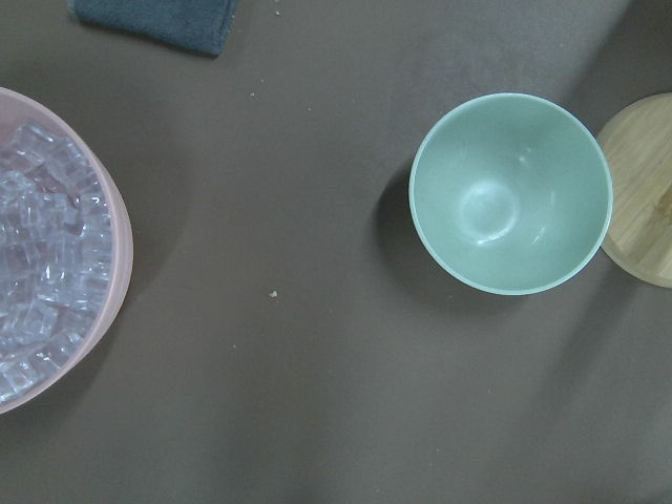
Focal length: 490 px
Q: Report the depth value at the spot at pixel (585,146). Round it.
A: ~33 cm
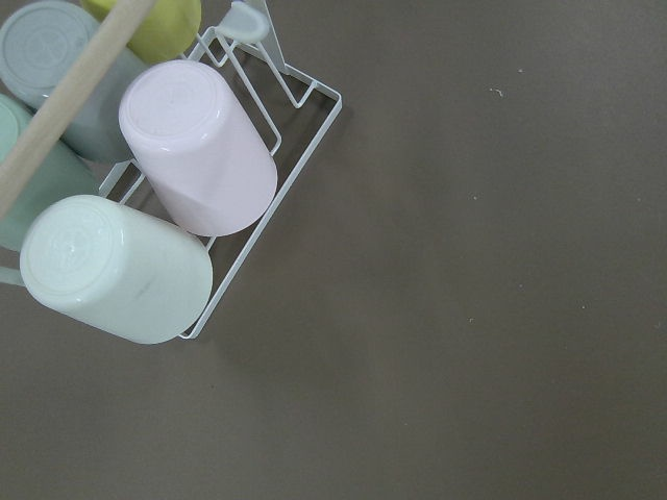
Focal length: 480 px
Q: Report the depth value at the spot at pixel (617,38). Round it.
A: ~40 cm
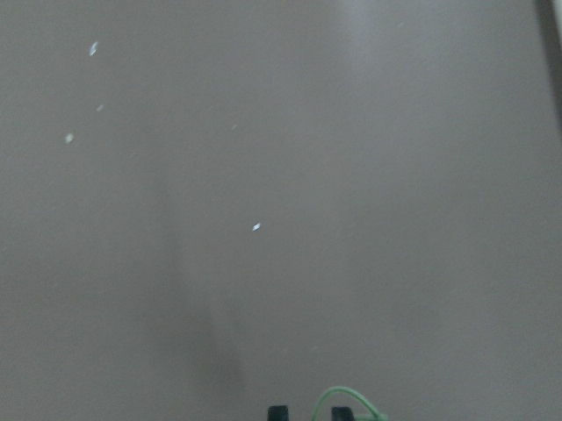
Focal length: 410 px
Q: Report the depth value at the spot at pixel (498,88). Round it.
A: ~26 cm
